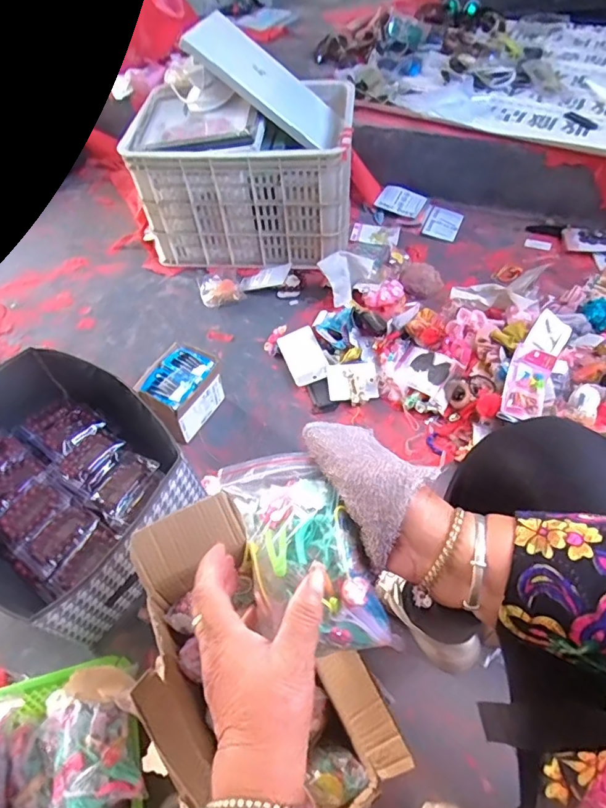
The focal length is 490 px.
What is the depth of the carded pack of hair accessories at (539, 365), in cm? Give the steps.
Endpoints: (553, 312), (512, 422)
Physical span ≈ 21.8 cm
Span in pixels = √((553 - 512)² + (422 - 312)²) = 117 px
Distance = focal length × physical span / span in pixels = 490 × 21.8 / 117 = 91.3 cm
